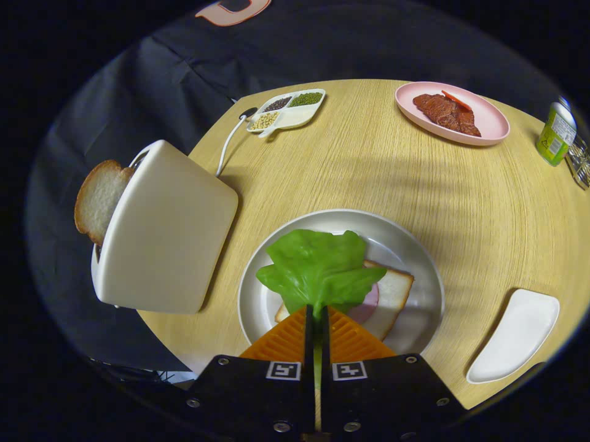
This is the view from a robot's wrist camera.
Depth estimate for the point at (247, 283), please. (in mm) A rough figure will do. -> That's 205 millimeters.
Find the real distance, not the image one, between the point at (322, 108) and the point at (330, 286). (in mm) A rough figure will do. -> Approximately 368 millimeters.
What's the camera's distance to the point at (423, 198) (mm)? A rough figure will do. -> Around 192 millimeters.
